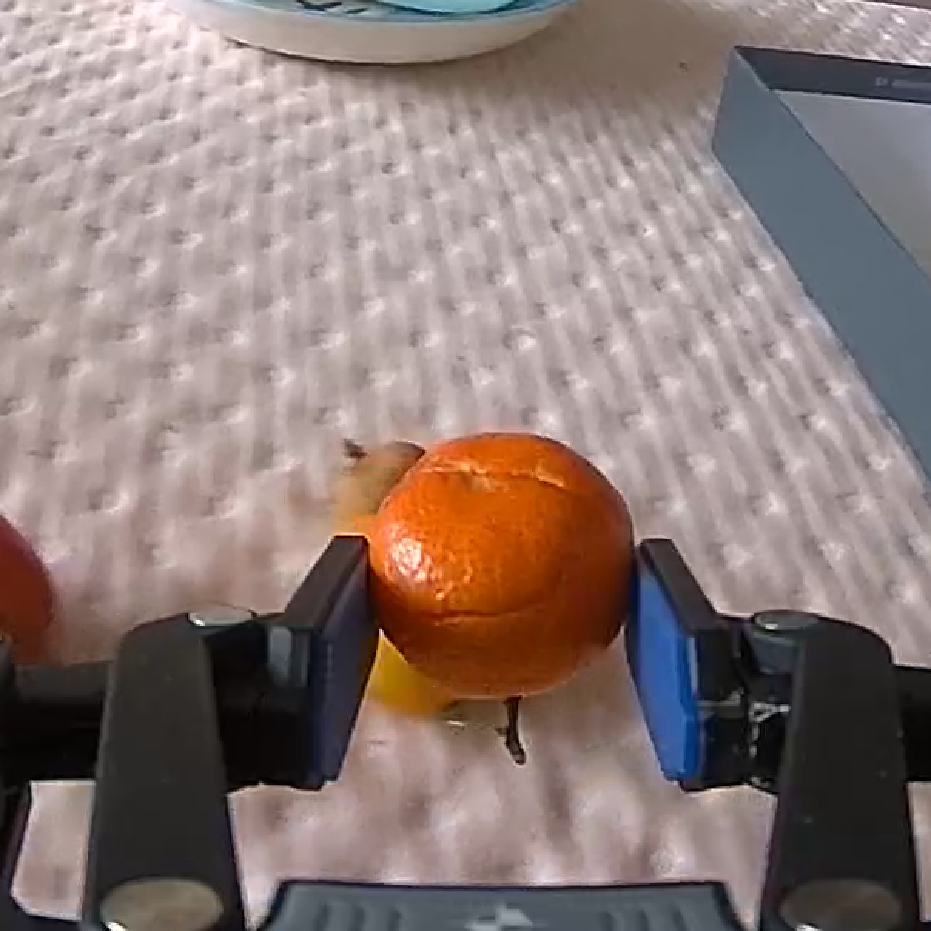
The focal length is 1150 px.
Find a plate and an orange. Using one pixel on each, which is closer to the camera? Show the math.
Plate: at (262, 16), depth: about 39.9 cm
Orange: at (503, 552), depth: about 13.9 cm
Depths: 13.9 < 39.9
Closer: orange
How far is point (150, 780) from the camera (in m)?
0.073
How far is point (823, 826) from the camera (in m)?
0.068
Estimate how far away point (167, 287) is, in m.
0.302
